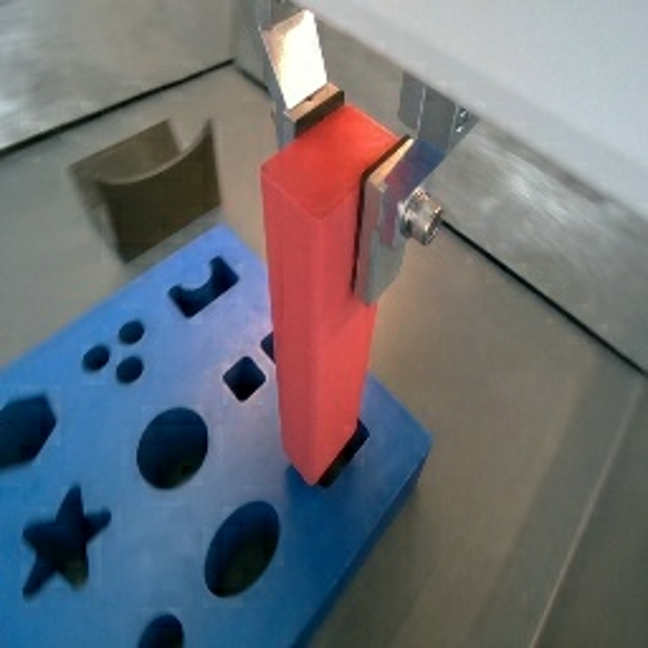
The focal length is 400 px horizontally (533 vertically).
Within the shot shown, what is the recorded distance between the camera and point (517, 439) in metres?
0.314

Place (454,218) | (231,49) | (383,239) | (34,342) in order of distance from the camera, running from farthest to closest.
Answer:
(231,49)
(454,218)
(34,342)
(383,239)

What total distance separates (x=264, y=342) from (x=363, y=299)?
0.164 meters

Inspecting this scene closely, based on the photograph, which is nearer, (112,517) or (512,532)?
(112,517)

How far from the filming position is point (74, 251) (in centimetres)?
40.5

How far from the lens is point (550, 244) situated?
393 millimetres

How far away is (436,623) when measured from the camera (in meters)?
0.246

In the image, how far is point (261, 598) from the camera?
204 millimetres

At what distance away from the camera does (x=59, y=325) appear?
13.99 inches

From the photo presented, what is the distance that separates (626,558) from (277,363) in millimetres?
272

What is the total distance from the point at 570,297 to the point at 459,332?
4.61 inches

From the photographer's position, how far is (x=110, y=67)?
539mm

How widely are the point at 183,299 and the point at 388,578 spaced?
21.9 centimetres

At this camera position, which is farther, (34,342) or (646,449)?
(34,342)

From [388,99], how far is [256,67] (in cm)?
23.1

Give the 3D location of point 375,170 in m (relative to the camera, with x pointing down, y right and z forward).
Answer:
(-0.035, 0.018, 0.119)

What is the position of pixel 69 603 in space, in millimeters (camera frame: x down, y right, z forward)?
(106, -125, 199)

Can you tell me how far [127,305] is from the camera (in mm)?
303

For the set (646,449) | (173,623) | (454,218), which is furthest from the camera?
(454,218)

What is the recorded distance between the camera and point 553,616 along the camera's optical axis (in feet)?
0.822

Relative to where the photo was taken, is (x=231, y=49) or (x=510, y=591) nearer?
(x=510, y=591)

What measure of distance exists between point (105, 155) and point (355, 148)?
408 mm

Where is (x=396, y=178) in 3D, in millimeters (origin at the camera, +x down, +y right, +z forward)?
(-32, 23, 113)
